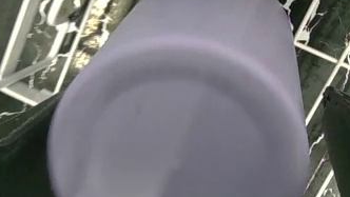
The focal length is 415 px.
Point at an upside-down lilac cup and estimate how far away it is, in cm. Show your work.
Pixel: (181, 146)
Edges: (47, 139), (303, 107)
Span in pixels = sqrt((303 - 47)**2 + (139 - 107)**2) = 258 px
Real span ~ 5.8 cm
Depth = focal length * real span / span in pixels = 415 * 5.8 / 258 = 9.3 cm
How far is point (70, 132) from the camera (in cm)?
9.2
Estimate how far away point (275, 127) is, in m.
0.09
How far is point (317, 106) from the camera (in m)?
0.27
